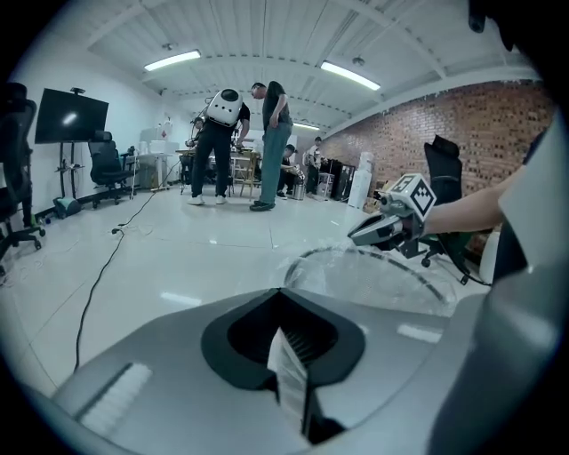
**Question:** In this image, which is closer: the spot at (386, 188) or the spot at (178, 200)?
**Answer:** spot at (178, 200)

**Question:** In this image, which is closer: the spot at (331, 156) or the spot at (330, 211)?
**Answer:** spot at (330, 211)

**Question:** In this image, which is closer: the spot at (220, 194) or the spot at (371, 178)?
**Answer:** spot at (220, 194)

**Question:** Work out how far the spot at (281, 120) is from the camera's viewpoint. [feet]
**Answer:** 3.8

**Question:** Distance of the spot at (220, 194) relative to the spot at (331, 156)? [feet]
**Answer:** 15.0

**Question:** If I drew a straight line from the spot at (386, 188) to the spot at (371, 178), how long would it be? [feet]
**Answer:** 3.0

